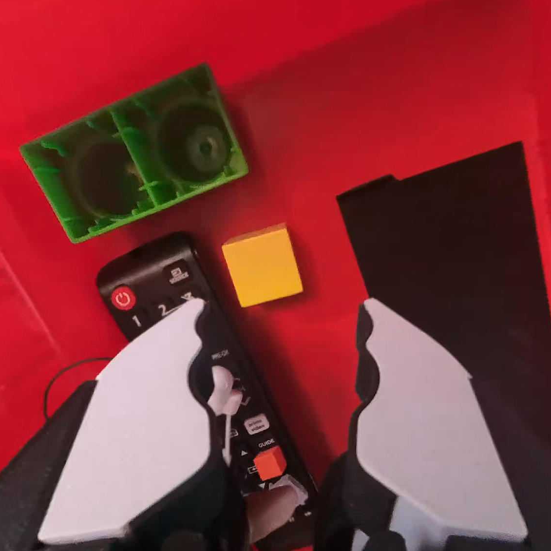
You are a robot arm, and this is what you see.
[INFO] distance camera to the point at (457,154): 6.4 inches
[INFO] distance camera to the point at (280,334): 7.1 inches
[INFO] the point at (255,227) camera depth: 6.7 inches
[INFO] the point at (485,77) distance from lens: 6.2 inches
[INFO] line length the point at (485,77) to the point at (476,264): 2.8 inches
[INFO] the point at (467,42) vs the point at (425,400) farther: the point at (467,42)
